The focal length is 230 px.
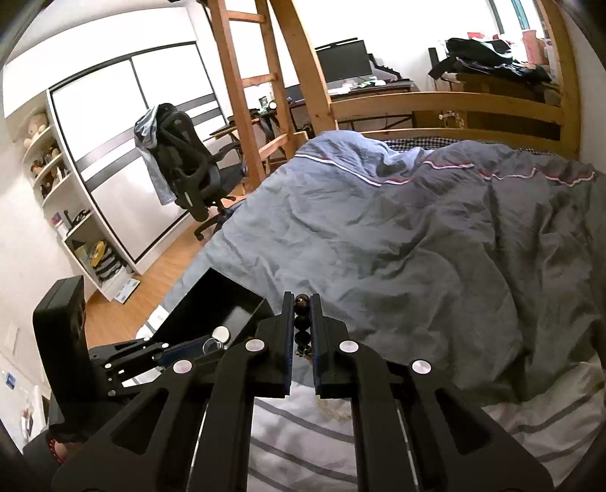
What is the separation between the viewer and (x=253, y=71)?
1.886 m

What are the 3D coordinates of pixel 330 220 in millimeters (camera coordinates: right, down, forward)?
(54, -50, 467)

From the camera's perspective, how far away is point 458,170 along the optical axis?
43.3 cm

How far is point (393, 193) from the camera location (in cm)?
45.5

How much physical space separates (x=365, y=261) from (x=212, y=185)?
1278 mm

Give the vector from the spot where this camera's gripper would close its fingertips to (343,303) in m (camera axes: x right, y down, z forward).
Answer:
(0.055, 0.045, 0.184)

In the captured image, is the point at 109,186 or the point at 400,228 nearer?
the point at 400,228

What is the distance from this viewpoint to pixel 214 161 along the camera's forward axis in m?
1.355

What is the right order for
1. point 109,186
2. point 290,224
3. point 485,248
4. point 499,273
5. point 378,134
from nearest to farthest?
point 499,273 → point 485,248 → point 290,224 → point 378,134 → point 109,186

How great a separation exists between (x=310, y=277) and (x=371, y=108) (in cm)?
71.9

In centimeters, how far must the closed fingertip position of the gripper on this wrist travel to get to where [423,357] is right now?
20.0

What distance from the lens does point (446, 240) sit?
31.0 centimetres

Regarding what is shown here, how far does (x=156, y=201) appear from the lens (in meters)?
1.845

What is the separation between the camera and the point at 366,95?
1.317 m

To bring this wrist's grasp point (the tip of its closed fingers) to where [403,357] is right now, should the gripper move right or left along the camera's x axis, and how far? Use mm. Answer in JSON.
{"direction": "right", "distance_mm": 121}

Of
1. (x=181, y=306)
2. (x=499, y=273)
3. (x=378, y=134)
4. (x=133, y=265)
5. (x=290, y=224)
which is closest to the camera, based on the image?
(x=499, y=273)

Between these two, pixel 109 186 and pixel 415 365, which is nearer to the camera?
pixel 415 365

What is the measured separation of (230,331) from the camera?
1.132ft

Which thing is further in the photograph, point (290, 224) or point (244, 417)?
point (290, 224)

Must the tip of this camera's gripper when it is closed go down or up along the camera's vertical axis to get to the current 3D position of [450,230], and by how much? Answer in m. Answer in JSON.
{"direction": "up", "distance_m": 0.058}

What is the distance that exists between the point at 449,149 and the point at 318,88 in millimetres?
542

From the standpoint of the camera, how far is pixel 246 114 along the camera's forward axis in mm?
645

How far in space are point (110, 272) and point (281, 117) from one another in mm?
1982

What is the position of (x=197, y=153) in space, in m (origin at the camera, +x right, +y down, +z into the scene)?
(-0.659, -0.569, 1.280)

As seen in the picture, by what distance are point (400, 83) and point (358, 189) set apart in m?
1.382

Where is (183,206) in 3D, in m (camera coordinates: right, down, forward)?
(-0.848, -0.274, 1.484)

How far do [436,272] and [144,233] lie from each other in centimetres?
219.8
